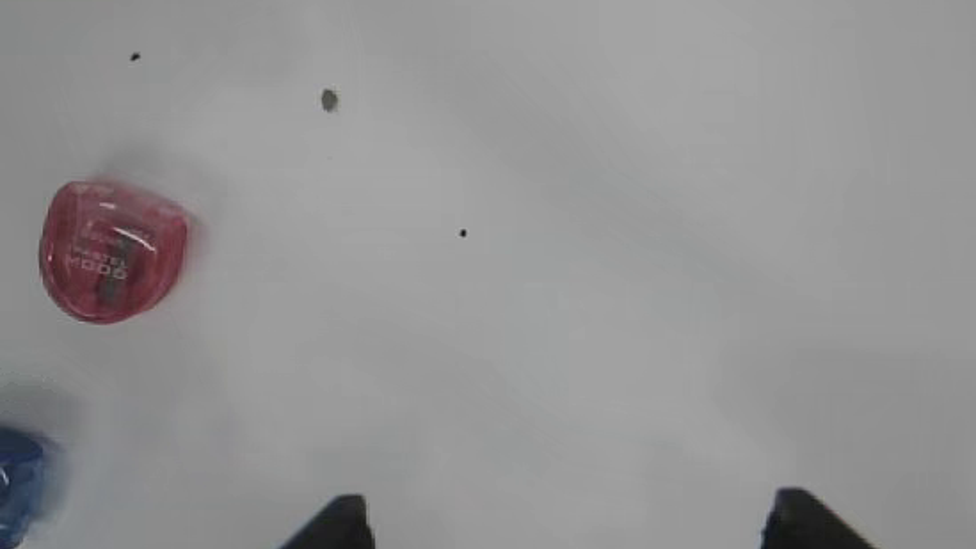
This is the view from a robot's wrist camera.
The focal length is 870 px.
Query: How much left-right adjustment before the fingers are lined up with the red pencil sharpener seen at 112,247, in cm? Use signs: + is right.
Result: -13.2
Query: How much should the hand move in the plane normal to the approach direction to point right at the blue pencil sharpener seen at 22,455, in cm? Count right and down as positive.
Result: (-16.8, 7.6)
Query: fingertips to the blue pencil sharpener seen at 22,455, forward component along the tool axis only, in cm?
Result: 14.1
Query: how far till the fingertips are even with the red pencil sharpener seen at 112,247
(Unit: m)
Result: 0.153
